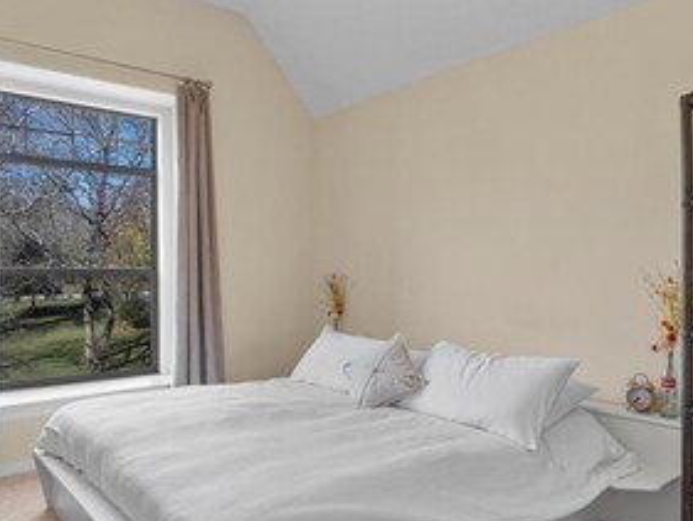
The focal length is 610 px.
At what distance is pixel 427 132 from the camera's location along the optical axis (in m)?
4.10

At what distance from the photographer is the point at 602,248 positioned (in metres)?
3.27

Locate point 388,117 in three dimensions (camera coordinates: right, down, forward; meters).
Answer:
(0.26, -0.99, 4.35)

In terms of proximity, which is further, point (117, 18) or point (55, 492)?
point (117, 18)

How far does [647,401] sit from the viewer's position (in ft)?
9.69

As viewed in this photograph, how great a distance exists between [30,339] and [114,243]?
0.86 m

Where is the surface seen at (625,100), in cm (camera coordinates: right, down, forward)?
(133, -78, 320)

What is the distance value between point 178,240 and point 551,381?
2487 mm

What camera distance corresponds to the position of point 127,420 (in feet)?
8.47

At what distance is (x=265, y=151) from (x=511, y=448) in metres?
2.89

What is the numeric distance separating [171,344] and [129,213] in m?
0.98

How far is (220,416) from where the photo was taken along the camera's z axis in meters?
2.70

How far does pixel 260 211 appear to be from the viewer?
15.0 ft

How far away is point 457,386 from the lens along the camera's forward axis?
298 centimetres

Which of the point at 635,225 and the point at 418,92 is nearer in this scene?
the point at 635,225

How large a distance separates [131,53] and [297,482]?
10.1 feet

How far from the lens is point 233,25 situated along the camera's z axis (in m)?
4.42

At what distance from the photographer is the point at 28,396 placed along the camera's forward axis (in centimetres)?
360

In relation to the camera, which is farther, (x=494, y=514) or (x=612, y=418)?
(x=612, y=418)

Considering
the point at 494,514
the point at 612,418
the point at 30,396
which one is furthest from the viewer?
the point at 30,396

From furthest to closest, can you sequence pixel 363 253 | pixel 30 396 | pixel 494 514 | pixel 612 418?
pixel 363 253
pixel 30 396
pixel 612 418
pixel 494 514

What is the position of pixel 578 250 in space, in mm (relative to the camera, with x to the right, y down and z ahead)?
(1174, -47, 3365)

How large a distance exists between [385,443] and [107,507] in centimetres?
110
